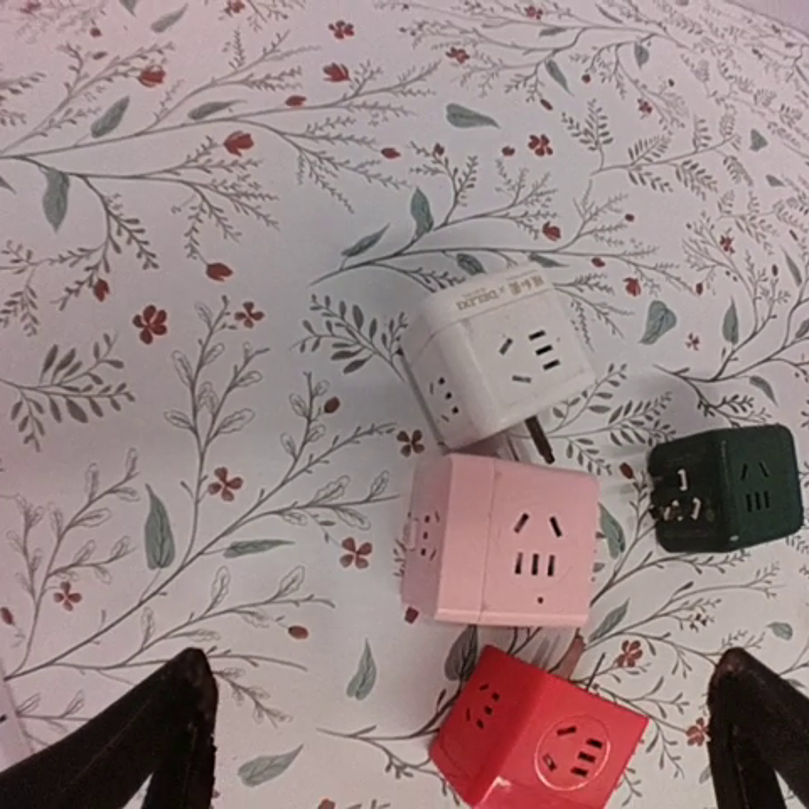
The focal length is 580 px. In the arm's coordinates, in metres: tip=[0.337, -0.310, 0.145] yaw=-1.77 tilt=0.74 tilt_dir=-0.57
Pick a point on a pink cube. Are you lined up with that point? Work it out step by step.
Pink cube: pixel (498, 535)
Going straight down, the gripper lands at: (351, 602)
Offset right in the picture ~ 0.042 m
Offset up in the picture ~ 0.030 m
Picture right, in the arm's axes = (cos(yaw), sin(yaw)) = (cos(-1.77), sin(-1.77)) = (-0.198, -0.980)
Picture up, in the arm's axes = (-sin(yaw), cos(yaw)) = (0.980, -0.198)
Move = offset right * picture right + offset up * picture up = 0.042 * (-0.198, -0.980) + 0.030 * (0.980, -0.198) = (0.021, -0.047) m
Target = tip + move = (0.337, -0.310) + (0.021, -0.047) = (0.358, -0.357) m
Distance to move = sqrt(0.021**2 + (-0.047)**2) = 0.051 m
Lined up (within 0.02 m)? 0.051 >= 0.02, so no
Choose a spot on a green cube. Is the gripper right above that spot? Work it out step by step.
Green cube: pixel (727, 484)
Going straight down, the gripper lands at: (351, 602)
Offset right in the picture ~ 0.153 m
Offset up in the picture ~ 0.049 m
Picture right, in the arm's axes = (cos(yaw), sin(yaw)) = (cos(-1.77), sin(-1.77)) = (-0.198, -0.980)
Picture up, in the arm's axes = (-sin(yaw), cos(yaw)) = (0.980, -0.198)
Move = offset right * picture right + offset up * picture up = 0.153 * (-0.198, -0.980) + 0.049 * (0.980, -0.198) = (0.018, -0.160) m
Target = tip + move = (0.337, -0.310) + (0.018, -0.160) = (0.355, -0.470) m
Distance to move = sqrt(0.018**2 + (-0.160)**2) = 0.161 m
Lined up (within 0.02 m)? 0.161 >= 0.02, so no
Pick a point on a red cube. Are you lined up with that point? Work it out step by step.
Red cube: pixel (525, 740)
Going straight down, the gripper lands at: (351, 602)
Offset right in the picture ~ 0.053 m
Offset up in the picture ~ -0.046 m
Picture right, in the arm's axes = (cos(yaw), sin(yaw)) = (cos(-1.77), sin(-1.77)) = (-0.198, -0.980)
Picture up, in the arm's axes = (-sin(yaw), cos(yaw)) = (0.980, -0.198)
Move = offset right * picture right + offset up * picture up = 0.053 * (-0.198, -0.980) + (-0.046) * (0.980, -0.198) = (-0.056, -0.043) m
Target = tip + move = (0.337, -0.310) + (-0.056, -0.043) = (0.281, -0.353) m
Distance to move = sqrt((-0.056)**2 + (-0.043)**2) = 0.071 m
Lined up (within 0.02 m)? 0.071 >= 0.02, so no
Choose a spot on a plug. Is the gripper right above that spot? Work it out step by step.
Plug: pixel (494, 354)
Going straight down, the gripper lands at: (351, 602)
Offset right in the picture ~ 0.042 m
Offset up in the picture ~ 0.095 m
Picture right, in the arm's axes = (cos(yaw), sin(yaw)) = (cos(-1.77), sin(-1.77)) = (-0.198, -0.980)
Picture up, in the arm's axes = (-sin(yaw), cos(yaw)) = (0.980, -0.198)
Move = offset right * picture right + offset up * picture up = 0.042 * (-0.198, -0.980) + 0.095 * (0.980, -0.198) = (0.085, -0.060) m
Target = tip + move = (0.337, -0.310) + (0.085, -0.060) = (0.422, -0.370) m
Distance to move = sqrt(0.085**2 + (-0.060)**2) = 0.104 m
Lined up (within 0.02 m)? 0.104 >= 0.02, so no
